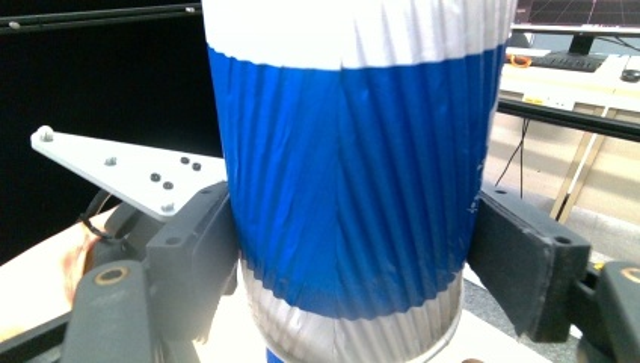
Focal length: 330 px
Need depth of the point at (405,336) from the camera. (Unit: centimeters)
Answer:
7.4 cm
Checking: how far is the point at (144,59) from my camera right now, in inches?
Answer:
36.5 in
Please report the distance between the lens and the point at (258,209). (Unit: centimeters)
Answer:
6.7 cm
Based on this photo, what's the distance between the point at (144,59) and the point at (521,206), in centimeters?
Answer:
106.9 cm
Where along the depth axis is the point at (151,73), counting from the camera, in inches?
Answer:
37.5 in
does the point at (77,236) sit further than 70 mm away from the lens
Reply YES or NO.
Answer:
YES
